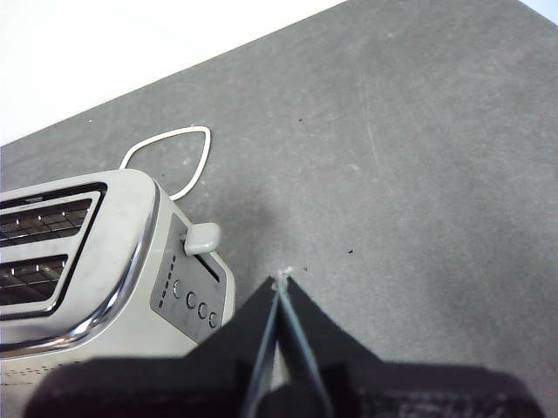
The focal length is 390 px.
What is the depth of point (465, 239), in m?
0.390
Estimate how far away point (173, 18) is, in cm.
70.4
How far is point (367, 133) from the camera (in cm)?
51.8
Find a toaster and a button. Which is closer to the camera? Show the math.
Toaster: pixel (79, 262), depth ≈ 27.2 cm
Button: pixel (202, 238), depth ≈ 32.1 cm
Depths: 27.2 < 32.1
Answer: toaster
